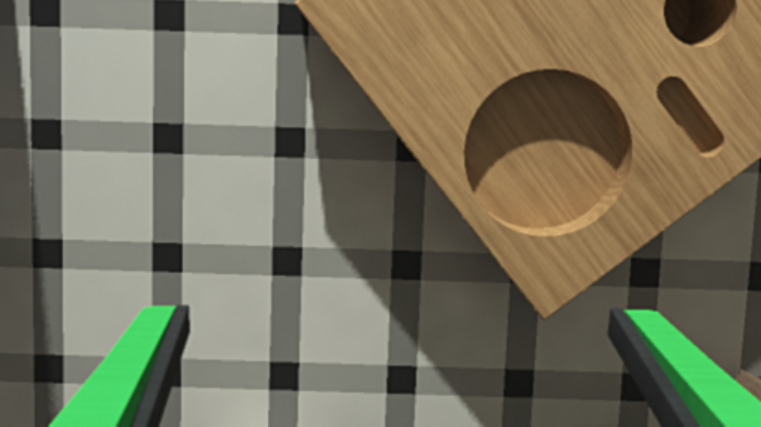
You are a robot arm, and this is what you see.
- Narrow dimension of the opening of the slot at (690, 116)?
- about 0.3 in
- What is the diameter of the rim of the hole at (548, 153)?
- about 1.8 in
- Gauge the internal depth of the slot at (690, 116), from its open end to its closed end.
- about 0.3 in
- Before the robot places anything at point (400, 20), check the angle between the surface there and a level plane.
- about 0 degrees
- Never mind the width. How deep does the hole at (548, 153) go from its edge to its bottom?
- about 0.4 in
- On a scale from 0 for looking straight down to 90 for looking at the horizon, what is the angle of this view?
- about 11 degrees
